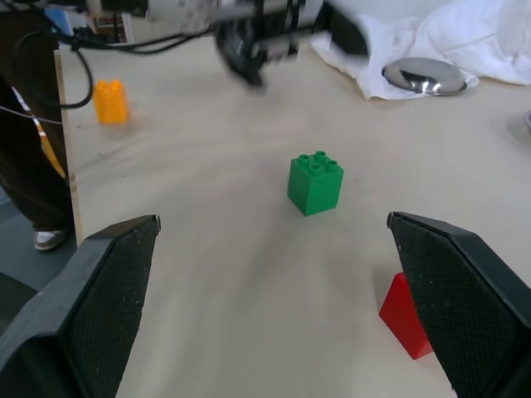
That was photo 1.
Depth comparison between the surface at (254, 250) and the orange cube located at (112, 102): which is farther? the orange cube located at (112, 102)
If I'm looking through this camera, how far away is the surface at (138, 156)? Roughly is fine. 34 centimetres
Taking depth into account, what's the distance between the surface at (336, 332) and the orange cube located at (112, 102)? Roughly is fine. 35 centimetres
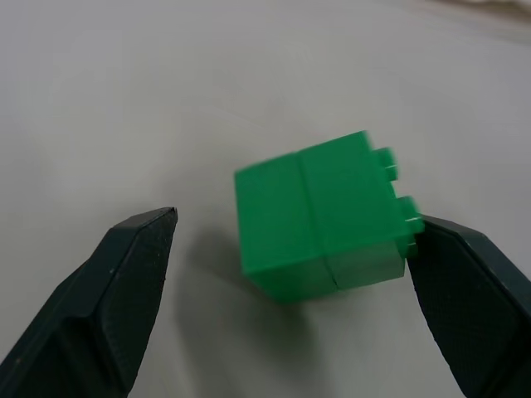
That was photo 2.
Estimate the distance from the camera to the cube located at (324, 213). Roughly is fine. 8 centimetres
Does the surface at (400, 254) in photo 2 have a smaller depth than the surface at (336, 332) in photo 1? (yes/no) yes
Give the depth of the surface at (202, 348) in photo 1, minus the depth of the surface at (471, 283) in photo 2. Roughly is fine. 11 centimetres
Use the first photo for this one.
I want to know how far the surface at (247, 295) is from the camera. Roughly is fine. 21 centimetres
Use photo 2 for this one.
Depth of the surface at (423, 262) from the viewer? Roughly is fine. 9 centimetres
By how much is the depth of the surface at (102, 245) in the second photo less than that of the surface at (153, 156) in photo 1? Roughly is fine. 27 centimetres
